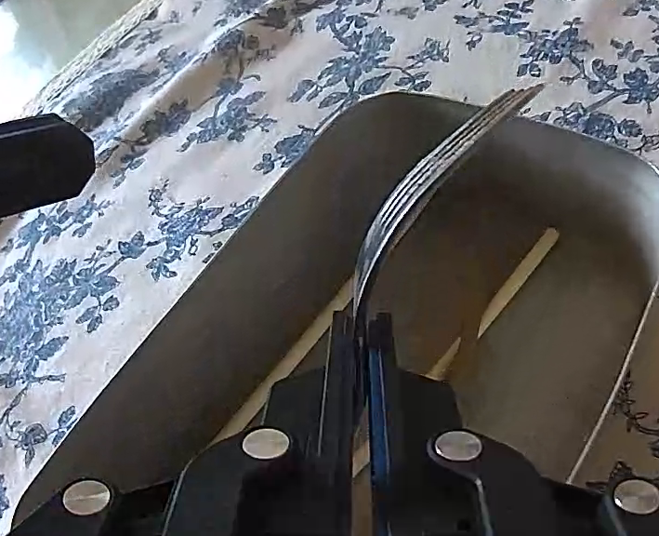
Distance from camera: which is greater, the surface at x=495, y=250 or the surface at x=262, y=20?

the surface at x=262, y=20

which one is more distant the surface at x=642, y=231 or the surface at x=574, y=245

the surface at x=574, y=245

the depth at the surface at x=124, y=152?

318 mm

